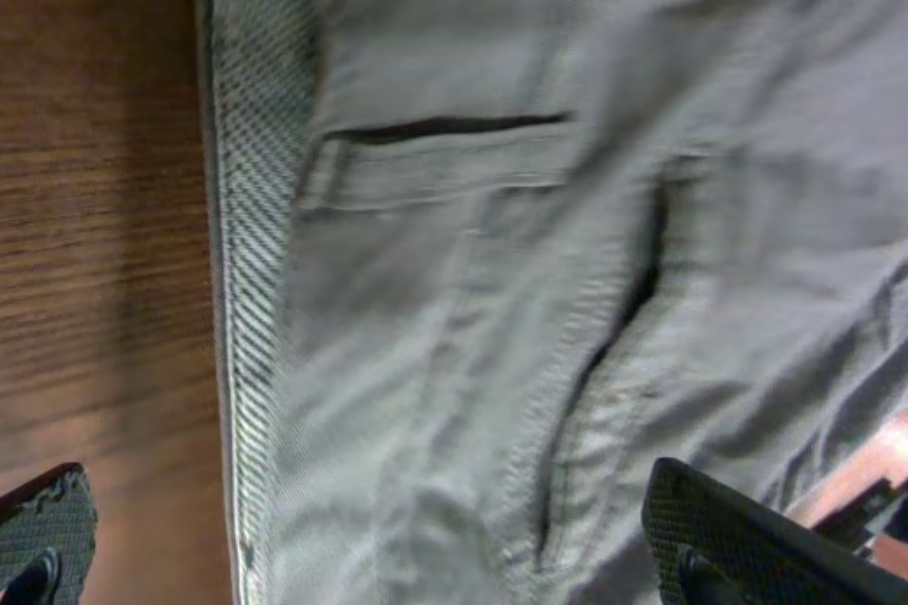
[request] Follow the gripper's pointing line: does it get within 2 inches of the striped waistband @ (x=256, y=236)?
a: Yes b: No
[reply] a
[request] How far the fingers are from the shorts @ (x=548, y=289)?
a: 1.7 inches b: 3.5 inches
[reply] b
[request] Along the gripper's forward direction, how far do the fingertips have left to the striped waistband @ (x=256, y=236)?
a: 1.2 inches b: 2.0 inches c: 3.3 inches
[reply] a
